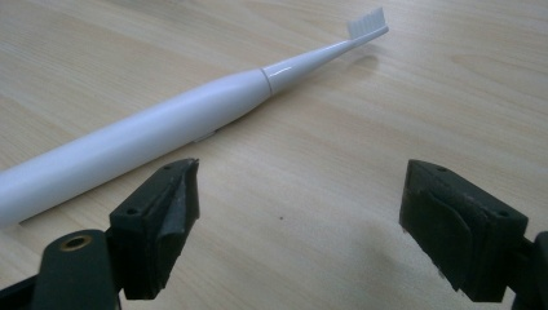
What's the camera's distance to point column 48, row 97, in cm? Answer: 18.7 cm.
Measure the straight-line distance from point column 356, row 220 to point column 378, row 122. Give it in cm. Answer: It comes to 5.7 cm.
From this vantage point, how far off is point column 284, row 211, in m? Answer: 0.137 m, roughly.
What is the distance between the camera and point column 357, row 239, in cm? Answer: It's 12.8 cm away.
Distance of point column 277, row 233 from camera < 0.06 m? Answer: no
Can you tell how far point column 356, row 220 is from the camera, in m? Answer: 0.131 m.
